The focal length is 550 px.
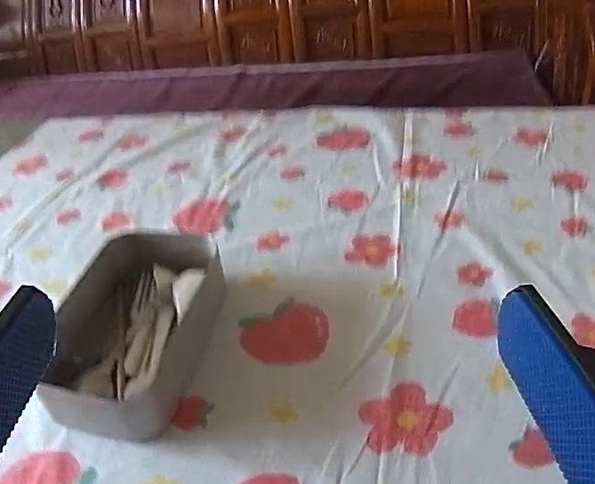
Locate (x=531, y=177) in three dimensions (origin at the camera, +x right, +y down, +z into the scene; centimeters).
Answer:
(28.7, -7.0, 62.8)

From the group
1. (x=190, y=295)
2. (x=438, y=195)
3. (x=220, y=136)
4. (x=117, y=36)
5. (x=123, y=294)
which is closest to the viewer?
(x=190, y=295)

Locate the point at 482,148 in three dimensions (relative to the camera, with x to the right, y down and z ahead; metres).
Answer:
(0.251, -0.120, 0.704)

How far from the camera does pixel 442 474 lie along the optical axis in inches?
13.53

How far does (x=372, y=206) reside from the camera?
2.038 feet

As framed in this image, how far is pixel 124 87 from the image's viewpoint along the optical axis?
1424 millimetres

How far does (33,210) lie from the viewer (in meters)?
0.698

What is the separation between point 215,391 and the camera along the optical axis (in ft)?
1.411

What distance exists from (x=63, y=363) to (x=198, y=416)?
13.7 cm

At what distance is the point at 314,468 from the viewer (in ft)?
1.191

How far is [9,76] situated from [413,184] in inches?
65.07

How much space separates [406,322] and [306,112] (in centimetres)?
48.8

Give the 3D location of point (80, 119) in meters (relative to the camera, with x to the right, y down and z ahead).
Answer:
(-0.409, -0.220, 0.955)

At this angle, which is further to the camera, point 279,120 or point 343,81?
point 343,81

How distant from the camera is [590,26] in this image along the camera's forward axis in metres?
0.765

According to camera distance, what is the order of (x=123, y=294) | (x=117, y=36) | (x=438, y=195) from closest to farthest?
(x=123, y=294), (x=438, y=195), (x=117, y=36)

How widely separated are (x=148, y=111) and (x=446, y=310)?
3.284 feet

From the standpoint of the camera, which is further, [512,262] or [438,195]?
[438,195]

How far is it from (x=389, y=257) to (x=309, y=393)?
18.0 centimetres

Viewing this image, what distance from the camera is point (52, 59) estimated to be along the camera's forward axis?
163.3 centimetres

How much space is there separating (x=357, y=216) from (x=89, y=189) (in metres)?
0.379

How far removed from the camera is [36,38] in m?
1.623

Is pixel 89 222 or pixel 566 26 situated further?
pixel 566 26
